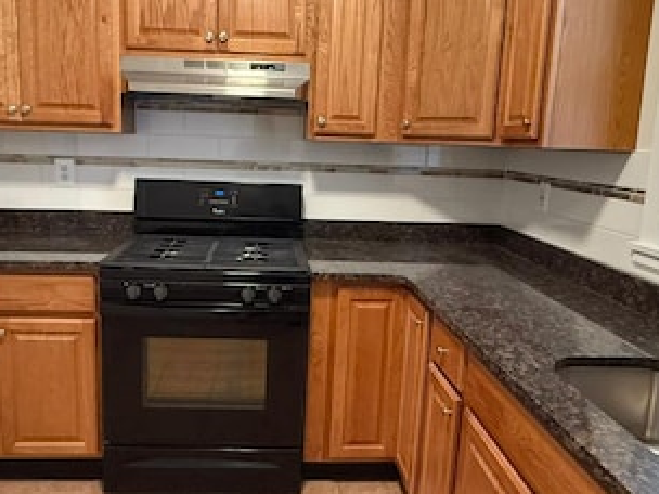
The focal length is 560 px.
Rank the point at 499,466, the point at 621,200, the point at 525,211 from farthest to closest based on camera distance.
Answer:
the point at 525,211 → the point at 621,200 → the point at 499,466

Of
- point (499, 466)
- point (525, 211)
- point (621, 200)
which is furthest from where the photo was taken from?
point (525, 211)

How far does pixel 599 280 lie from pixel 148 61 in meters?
1.87

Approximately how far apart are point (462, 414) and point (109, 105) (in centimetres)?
177

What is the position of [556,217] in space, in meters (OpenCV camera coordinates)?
(0.91, -0.12, 2.34)

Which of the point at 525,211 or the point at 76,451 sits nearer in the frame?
the point at 76,451

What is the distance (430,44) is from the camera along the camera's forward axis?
2288mm

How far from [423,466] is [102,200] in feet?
5.94

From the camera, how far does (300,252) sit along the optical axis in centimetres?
238

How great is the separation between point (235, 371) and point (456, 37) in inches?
61.4

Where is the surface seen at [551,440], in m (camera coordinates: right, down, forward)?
(0.42, 0.37, 1.13)

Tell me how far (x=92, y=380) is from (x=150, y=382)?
0.76 ft

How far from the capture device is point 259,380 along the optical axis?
218cm

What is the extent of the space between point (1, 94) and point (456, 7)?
1852 millimetres

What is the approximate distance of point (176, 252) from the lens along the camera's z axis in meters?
2.24

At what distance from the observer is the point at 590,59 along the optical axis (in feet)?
6.00

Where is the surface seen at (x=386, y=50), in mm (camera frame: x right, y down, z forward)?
(230, -817, 2333)

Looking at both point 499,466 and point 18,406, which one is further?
point 18,406

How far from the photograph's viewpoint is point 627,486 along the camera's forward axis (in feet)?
2.93

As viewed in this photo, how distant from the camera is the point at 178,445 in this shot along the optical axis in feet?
7.12

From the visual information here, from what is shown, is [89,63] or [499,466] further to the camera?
[89,63]

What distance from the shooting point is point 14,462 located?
2211 millimetres

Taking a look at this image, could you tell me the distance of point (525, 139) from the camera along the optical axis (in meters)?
2.00
